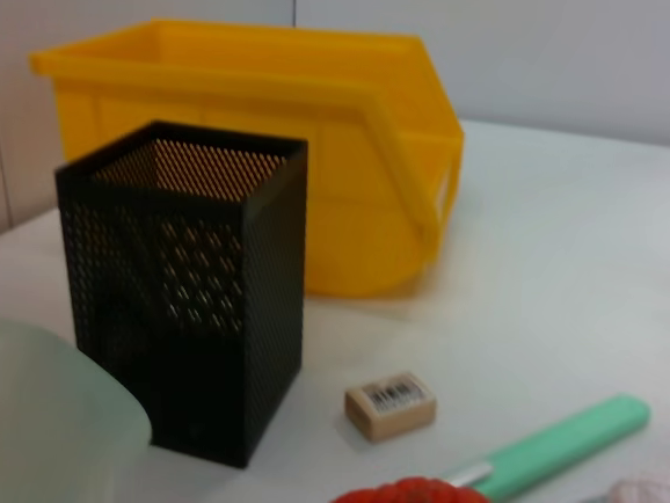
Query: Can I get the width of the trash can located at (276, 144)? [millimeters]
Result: 96
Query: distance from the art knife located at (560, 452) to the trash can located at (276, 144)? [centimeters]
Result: 16
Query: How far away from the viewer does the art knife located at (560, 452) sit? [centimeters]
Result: 26
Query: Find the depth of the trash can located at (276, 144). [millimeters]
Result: 286
